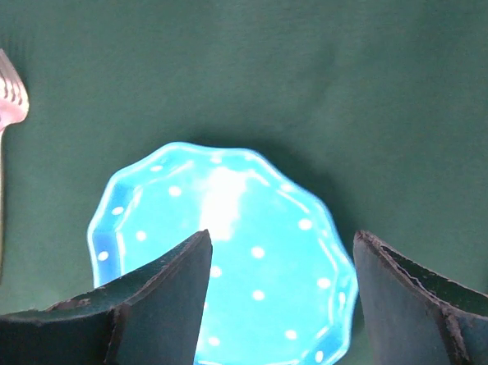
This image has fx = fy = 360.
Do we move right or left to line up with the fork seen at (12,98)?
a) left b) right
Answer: a)
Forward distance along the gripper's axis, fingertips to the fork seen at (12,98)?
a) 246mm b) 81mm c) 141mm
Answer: c)
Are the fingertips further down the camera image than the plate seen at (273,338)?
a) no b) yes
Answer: a)
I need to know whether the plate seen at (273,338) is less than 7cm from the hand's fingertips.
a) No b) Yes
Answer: a)
